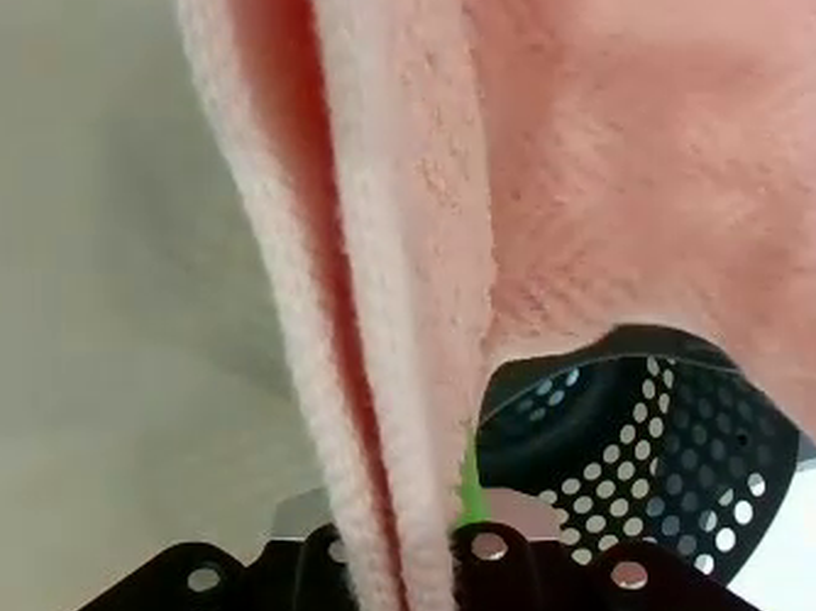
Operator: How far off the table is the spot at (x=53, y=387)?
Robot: 0.0 centimetres
